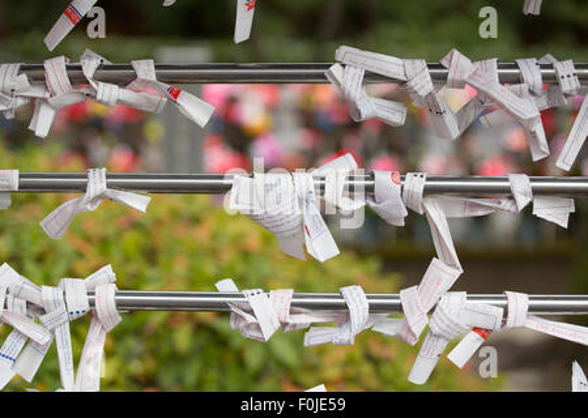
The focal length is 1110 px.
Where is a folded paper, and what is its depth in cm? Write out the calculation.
Pixel: (89, 204)
Edge pixels: (41, 224), (148, 196)
Size in pixels = √((148 - 41)² + (224 - 196)²) = 111 px
Physical size ≈ 8.9 cm
Distance from the camera = focal length × physical size / size in pixels = 1110 × 8.9 / 111 = 89.0 cm
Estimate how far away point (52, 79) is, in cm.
89.6
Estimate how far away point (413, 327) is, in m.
0.890
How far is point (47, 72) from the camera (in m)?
0.896
